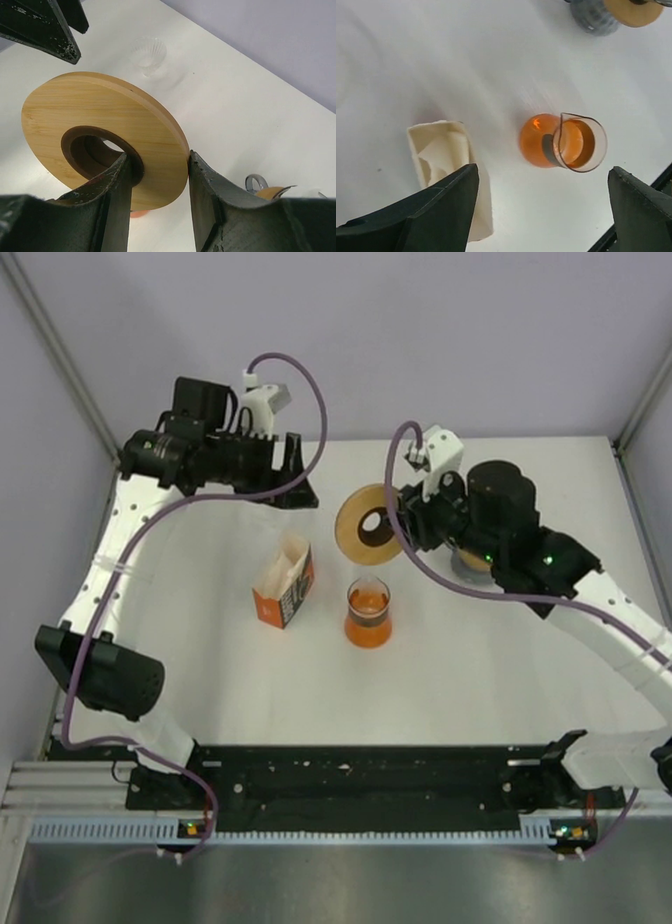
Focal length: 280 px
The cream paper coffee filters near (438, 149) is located 0.188 m from the end effector's fingertips.
